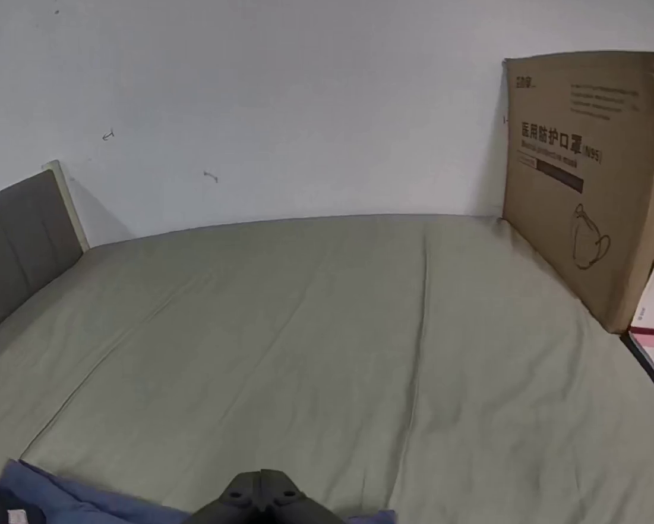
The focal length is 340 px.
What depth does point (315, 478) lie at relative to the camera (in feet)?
0.955

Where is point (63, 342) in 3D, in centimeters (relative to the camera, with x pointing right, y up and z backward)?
(-53.0, -14.2, -52.3)

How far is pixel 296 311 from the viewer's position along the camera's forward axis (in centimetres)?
57.6

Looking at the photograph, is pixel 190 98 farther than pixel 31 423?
Yes

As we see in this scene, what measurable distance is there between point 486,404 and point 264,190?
0.875 m

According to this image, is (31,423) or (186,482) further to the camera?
(31,423)

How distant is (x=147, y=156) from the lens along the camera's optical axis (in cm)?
99.0

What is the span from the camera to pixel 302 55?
0.869m

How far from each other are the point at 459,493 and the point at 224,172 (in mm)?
1014

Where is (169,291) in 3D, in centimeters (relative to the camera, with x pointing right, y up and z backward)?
(-34.4, -5.6, -68.4)

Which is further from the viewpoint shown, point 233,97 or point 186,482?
point 233,97

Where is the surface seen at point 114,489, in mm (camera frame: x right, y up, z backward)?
(-230, -245, -258)

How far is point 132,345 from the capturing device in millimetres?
508

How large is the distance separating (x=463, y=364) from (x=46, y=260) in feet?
3.986

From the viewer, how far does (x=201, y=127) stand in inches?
37.71

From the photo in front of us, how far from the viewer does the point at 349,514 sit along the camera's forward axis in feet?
0.837

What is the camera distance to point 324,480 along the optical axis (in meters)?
0.289

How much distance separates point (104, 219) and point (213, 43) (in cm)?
73.9

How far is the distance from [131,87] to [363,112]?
716 mm

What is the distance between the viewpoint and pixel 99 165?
99.3cm

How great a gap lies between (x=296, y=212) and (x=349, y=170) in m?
0.212

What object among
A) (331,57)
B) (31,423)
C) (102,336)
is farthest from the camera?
(331,57)

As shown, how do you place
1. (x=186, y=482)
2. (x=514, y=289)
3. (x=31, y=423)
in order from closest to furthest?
(x=186, y=482) < (x=31, y=423) < (x=514, y=289)
